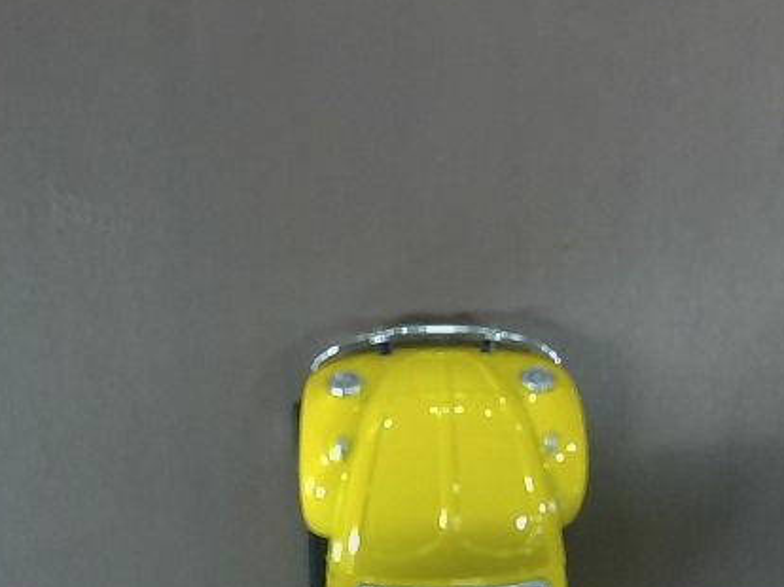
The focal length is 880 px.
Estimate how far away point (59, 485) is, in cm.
16.5
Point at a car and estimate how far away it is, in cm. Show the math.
Position in the image: (440, 430)
Opposite edges: (324, 573), (565, 573)
Size in the image = 565 - 324 = 241 px
Real size ≈ 3.8 cm
Depth = focal length · real size / size in the image = 880 · 3.8 / 241 = 13.9 cm
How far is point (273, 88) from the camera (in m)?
0.157
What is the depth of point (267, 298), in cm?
16.0
